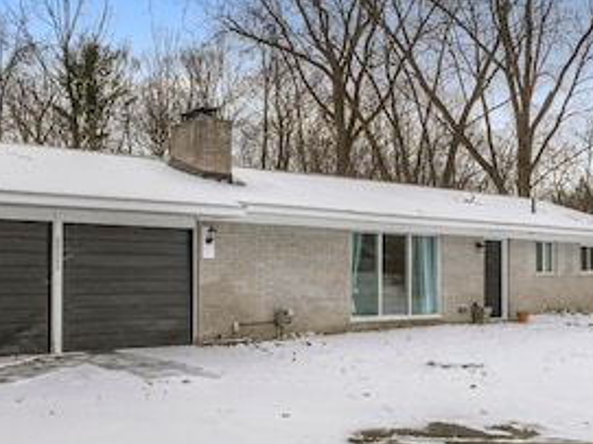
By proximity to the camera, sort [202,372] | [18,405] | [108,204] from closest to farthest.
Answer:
[18,405] → [202,372] → [108,204]

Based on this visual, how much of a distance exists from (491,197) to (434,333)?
7.35 m

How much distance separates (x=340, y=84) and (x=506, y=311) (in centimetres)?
1205

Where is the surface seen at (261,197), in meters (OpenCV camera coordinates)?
(-0.64, -0.42, 13.25)

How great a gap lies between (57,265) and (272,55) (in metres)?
18.4

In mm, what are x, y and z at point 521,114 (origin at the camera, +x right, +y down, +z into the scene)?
(8169, -3851, 27283)

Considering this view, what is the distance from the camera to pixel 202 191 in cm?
1261

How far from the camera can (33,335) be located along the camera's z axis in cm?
1018

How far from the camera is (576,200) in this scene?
100 ft

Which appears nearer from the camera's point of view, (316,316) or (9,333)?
(9,333)

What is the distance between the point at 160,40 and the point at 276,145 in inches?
239

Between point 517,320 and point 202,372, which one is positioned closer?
point 202,372

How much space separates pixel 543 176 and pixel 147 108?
1550cm

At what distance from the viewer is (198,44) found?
2516cm

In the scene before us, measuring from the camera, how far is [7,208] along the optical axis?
10.0 metres

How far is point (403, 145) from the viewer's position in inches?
1123

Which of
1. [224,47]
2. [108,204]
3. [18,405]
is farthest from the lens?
[224,47]

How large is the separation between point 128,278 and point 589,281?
12.5 m

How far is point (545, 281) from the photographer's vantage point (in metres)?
17.6

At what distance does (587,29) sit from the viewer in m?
27.2

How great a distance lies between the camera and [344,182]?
17.5 metres

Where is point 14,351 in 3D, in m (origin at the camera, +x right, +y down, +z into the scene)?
(-3.93, 1.80, 9.97)

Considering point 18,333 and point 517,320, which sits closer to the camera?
point 18,333
